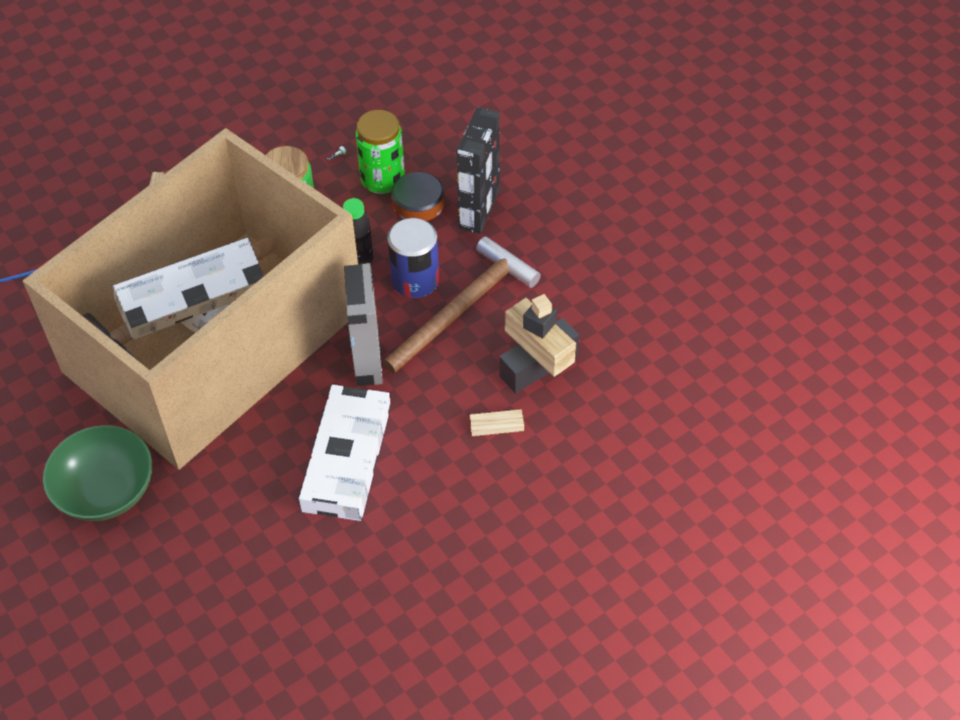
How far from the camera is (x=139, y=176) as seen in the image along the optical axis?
7.831ft

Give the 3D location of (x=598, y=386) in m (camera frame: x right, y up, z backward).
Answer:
(0.175, -0.039, -2.138)

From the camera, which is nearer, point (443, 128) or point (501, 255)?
point (501, 255)

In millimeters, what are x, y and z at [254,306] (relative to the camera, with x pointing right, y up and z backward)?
(-309, 73, -1978)

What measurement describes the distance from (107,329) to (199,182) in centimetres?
26.1

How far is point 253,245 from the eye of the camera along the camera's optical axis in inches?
86.90

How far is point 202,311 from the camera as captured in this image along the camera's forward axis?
210.1 cm

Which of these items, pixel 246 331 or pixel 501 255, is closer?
pixel 246 331

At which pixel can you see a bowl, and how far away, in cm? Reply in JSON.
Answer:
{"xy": [98, 473], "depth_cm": 205.3}

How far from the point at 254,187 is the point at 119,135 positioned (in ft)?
1.300

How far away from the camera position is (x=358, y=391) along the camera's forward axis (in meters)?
2.090

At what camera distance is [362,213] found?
2.188 m

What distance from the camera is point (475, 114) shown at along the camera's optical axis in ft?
7.249

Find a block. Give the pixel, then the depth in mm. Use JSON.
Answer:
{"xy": [544, 349], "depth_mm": 2058}

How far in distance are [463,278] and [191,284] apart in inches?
17.17

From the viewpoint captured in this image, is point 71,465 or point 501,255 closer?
point 71,465

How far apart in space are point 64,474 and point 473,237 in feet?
2.390

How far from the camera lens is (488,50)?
2.553m

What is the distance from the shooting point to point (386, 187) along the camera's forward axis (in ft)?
7.685
